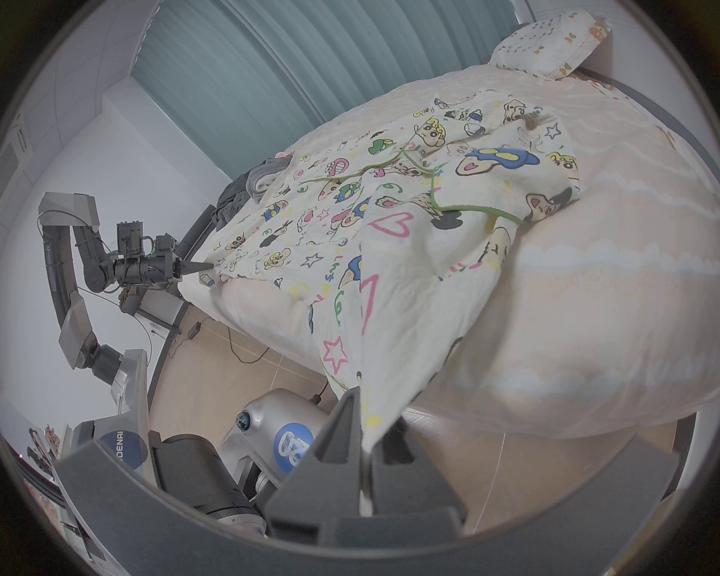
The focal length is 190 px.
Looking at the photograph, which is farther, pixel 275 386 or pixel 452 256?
pixel 275 386

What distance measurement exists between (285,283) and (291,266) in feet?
0.078

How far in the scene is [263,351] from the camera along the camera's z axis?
863mm

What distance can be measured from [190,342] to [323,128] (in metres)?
2.105

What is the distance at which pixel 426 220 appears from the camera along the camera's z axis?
94 mm

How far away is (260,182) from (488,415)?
2.594ft

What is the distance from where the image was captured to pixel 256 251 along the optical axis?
0.302 m

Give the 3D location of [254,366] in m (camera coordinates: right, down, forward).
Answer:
(-0.511, 0.380, 0.835)

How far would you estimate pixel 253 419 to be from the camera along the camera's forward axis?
33.6 cm

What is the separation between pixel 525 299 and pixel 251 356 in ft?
3.563

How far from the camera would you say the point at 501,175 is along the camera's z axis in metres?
0.091

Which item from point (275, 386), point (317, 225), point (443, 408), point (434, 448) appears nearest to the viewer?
point (443, 408)

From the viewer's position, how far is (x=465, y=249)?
0.285 ft

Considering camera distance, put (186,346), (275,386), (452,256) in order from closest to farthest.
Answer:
1. (452,256)
2. (275,386)
3. (186,346)

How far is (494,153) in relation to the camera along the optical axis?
3.82 inches

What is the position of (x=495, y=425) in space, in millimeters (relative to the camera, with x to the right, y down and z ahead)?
(106, 107, 112)

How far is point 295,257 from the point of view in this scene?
0.702 ft

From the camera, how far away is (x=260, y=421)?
0.329 m

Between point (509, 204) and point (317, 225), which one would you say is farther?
point (317, 225)

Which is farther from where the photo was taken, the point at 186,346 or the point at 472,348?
the point at 186,346

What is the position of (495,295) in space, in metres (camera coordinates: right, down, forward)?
(0.082, 0.004, 0.101)

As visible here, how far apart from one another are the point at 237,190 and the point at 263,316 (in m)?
0.935

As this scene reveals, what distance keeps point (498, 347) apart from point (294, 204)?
364 millimetres
